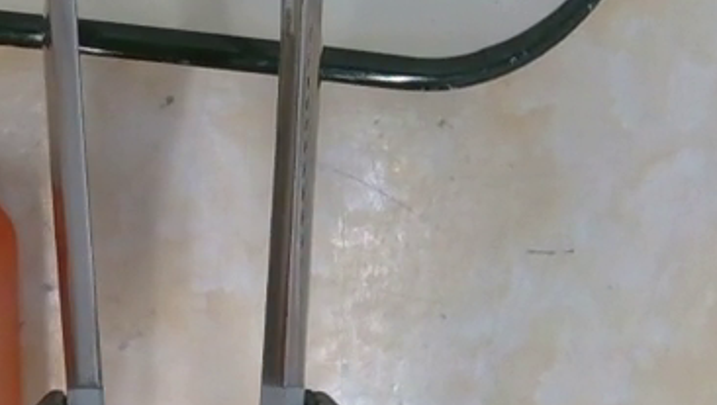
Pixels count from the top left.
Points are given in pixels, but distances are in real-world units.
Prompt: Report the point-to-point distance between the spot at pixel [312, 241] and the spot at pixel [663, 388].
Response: 11.0 cm or so.

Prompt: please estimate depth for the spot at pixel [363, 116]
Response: The spot at pixel [363, 116] sits about 21.0 cm away.

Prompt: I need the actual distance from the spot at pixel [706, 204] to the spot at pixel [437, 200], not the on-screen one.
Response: Approximately 7.1 cm.

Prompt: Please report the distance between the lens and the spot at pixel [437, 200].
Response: Roughly 21.9 cm.

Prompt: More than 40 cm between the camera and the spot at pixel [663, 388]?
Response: No

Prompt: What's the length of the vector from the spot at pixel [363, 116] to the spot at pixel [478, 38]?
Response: It's about 3.1 cm.

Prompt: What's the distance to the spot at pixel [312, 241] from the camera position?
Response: It's roughly 20.9 cm from the lens.

